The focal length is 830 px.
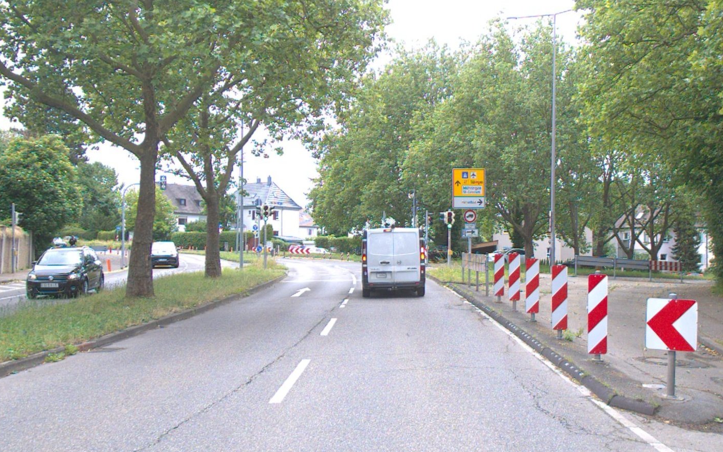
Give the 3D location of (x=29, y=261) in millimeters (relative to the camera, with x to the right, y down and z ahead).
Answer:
(-19489, 1974, 50086)

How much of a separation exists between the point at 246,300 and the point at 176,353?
12.1 meters

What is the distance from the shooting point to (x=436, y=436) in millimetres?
6682

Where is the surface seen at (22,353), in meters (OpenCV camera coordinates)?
(-4.43, 1.59, 11.14)

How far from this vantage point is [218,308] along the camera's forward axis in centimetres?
2131

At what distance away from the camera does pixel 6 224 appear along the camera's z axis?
1806 inches

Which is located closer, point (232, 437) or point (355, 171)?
point (232, 437)

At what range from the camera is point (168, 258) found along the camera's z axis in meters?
53.8

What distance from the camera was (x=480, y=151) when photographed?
52.3 meters

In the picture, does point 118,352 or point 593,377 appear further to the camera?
point 118,352

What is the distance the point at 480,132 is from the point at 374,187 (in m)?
20.9

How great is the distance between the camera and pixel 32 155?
5150cm

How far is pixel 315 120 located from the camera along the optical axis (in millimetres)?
36786

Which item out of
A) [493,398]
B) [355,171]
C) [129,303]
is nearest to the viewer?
[493,398]

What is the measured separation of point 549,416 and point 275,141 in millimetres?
31984

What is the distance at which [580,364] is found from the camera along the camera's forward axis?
10.1m

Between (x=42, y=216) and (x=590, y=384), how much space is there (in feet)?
153

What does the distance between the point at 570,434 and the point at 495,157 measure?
5721cm

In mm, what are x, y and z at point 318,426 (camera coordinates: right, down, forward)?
(-375, 1658, 7223)

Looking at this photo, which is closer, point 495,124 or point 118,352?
point 118,352

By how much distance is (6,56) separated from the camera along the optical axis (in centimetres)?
2211

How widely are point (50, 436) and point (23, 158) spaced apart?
47.6m

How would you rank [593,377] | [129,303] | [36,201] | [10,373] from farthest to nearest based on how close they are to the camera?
[36,201] → [129,303] → [10,373] → [593,377]
